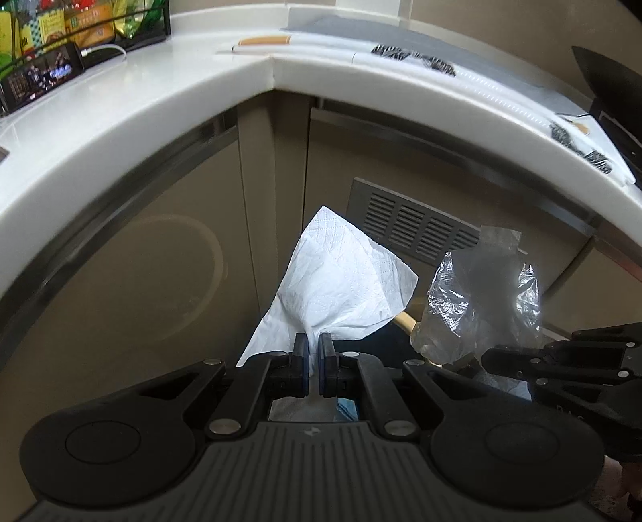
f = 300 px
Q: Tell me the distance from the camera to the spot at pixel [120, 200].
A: 182 mm.
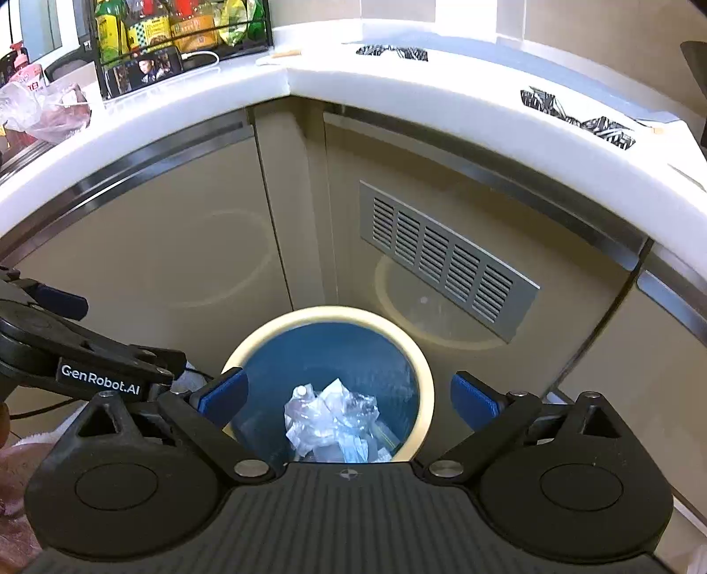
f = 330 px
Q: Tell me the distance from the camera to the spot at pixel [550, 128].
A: 156 mm.
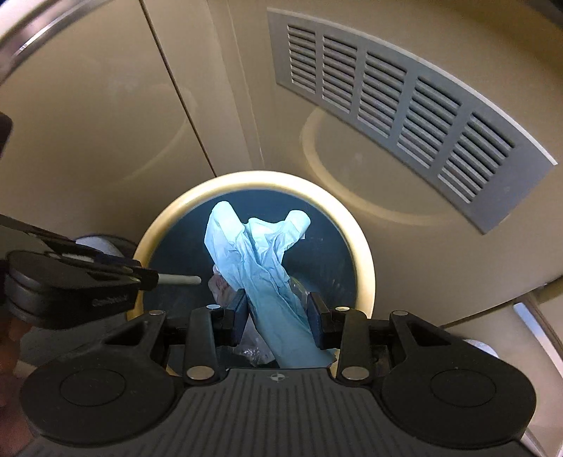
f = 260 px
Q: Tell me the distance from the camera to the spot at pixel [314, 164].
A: 297 mm.
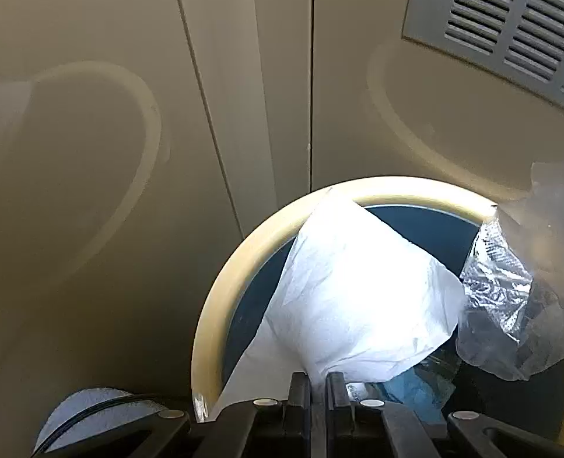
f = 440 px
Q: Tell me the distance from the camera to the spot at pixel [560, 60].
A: 191 mm.
